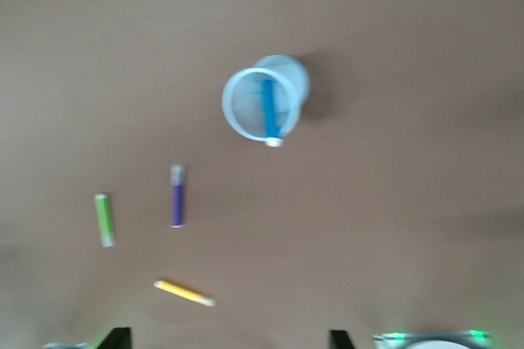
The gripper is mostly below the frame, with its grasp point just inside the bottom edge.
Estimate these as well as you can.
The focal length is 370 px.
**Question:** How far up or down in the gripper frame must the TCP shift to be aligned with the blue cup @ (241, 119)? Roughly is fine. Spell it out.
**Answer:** five inches up

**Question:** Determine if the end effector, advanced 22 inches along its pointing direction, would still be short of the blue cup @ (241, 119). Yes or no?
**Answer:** no

